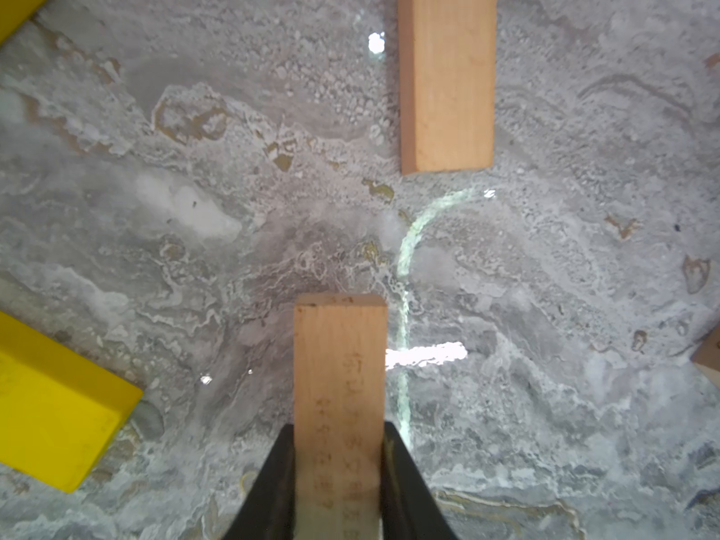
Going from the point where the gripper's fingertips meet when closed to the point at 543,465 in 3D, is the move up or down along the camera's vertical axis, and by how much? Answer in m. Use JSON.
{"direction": "down", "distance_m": 0.030}

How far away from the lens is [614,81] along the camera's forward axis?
113 mm

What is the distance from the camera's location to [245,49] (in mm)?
88

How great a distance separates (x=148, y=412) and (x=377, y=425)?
8.1 cm

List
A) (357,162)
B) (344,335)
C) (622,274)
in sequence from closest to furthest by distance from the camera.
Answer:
(344,335) < (357,162) < (622,274)

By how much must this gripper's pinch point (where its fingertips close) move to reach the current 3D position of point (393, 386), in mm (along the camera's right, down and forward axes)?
(19, -7, 21)

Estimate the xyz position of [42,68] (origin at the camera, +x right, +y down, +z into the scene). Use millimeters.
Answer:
(-90, -54, 79)

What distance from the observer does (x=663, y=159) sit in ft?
0.402

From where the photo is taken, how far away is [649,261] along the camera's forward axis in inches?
5.10

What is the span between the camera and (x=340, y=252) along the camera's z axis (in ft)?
0.342

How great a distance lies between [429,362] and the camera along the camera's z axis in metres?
0.118

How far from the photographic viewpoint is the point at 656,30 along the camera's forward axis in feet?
0.369

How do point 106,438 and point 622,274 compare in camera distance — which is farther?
point 622,274

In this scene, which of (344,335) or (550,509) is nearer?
(344,335)

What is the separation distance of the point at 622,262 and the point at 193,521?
19.1 centimetres

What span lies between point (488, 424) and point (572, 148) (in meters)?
0.104

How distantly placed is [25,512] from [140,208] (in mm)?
110

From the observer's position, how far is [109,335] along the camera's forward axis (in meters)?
0.094

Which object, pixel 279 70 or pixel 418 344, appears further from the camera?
pixel 418 344

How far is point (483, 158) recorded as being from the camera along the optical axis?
93 millimetres

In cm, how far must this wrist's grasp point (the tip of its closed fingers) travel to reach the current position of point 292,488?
2.3

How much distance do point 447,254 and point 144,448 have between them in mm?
126

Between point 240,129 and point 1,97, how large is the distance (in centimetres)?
6.6

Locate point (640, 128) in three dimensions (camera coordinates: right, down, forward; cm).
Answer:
(10.3, -4.9, 11.8)

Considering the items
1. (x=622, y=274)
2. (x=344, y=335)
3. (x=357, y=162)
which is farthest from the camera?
(x=622, y=274)

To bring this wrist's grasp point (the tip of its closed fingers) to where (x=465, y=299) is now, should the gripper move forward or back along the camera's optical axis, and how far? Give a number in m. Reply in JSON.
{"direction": "forward", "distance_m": 0.021}

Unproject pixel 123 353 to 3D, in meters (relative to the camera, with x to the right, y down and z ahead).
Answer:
(-0.080, 0.026, 0.096)
